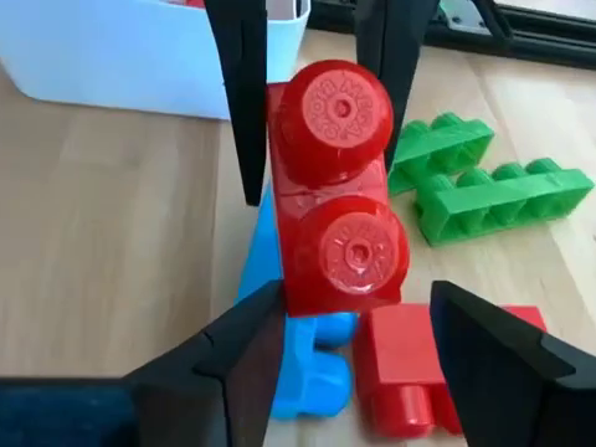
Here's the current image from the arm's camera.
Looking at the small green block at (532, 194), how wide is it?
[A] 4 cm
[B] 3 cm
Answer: [A]
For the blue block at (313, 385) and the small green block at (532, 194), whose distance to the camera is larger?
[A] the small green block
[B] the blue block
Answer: [A]
